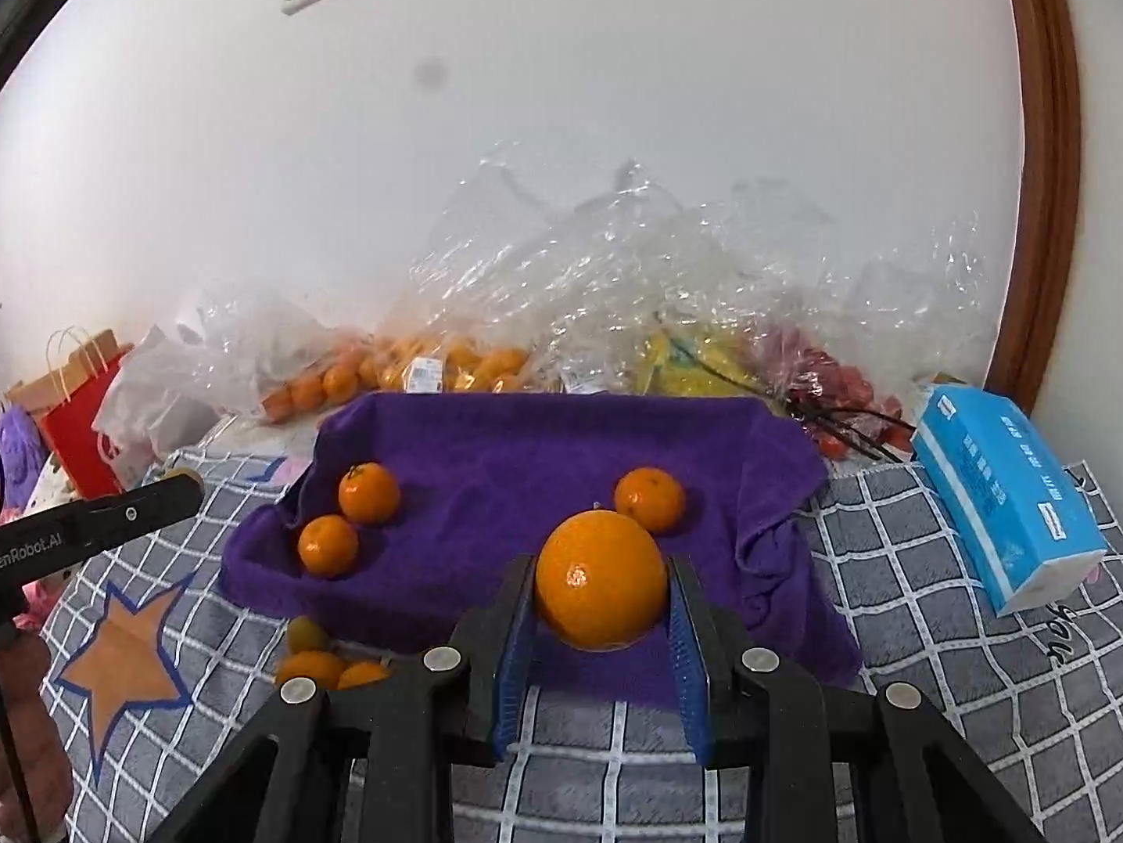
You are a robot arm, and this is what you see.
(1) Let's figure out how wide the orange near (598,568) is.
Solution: 3.0cm.
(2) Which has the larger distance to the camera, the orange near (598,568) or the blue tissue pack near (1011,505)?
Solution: The blue tissue pack.
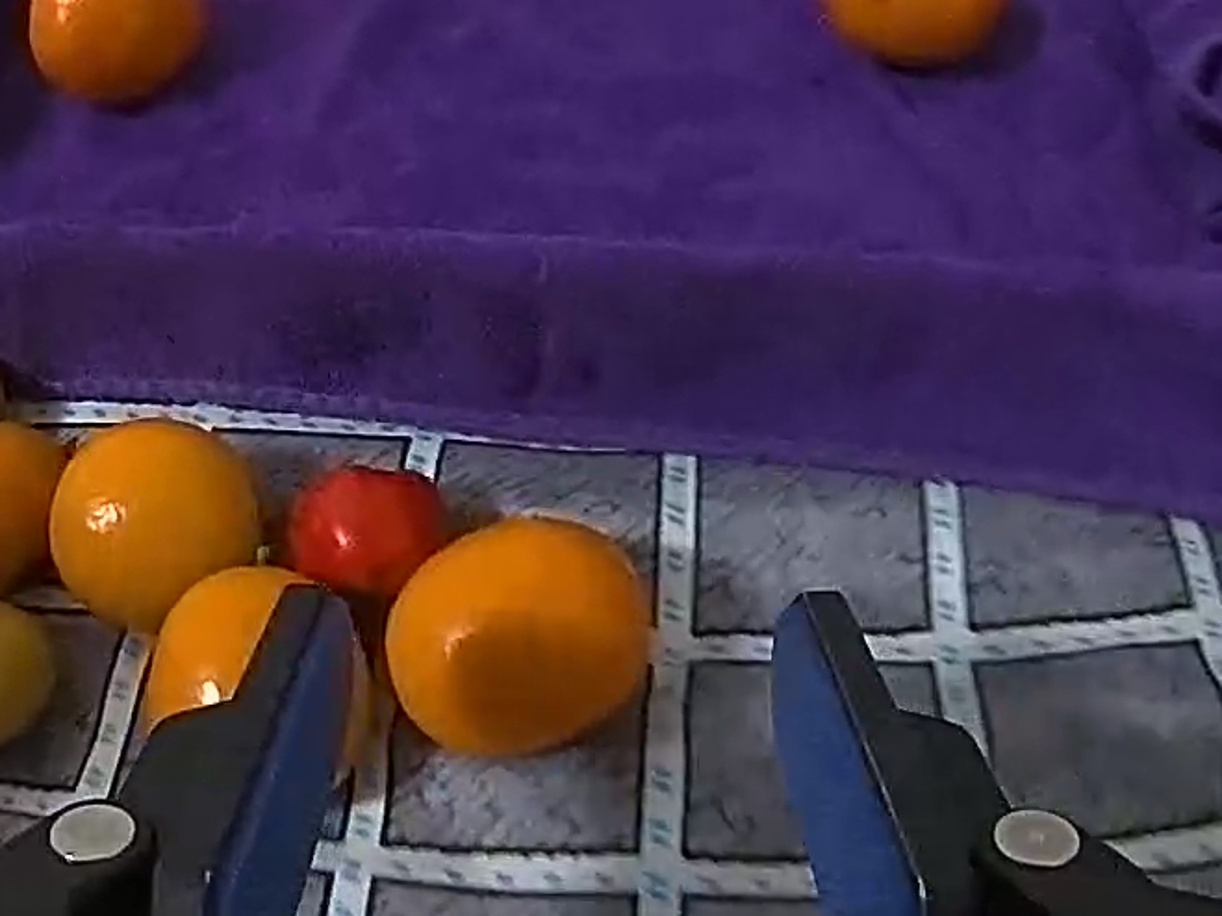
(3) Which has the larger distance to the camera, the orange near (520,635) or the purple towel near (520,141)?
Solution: The purple towel.
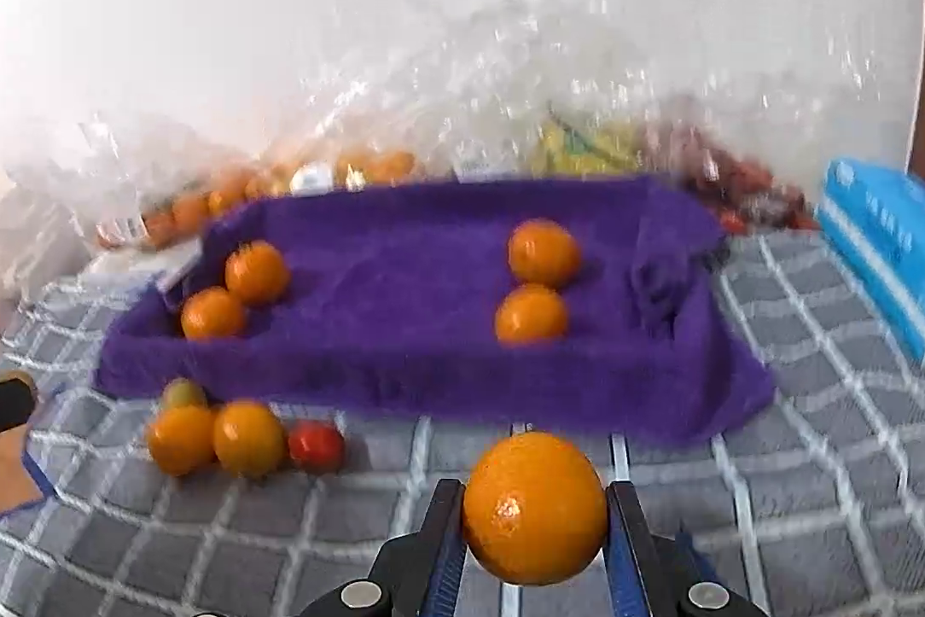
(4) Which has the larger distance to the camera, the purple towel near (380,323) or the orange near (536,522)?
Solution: The purple towel.
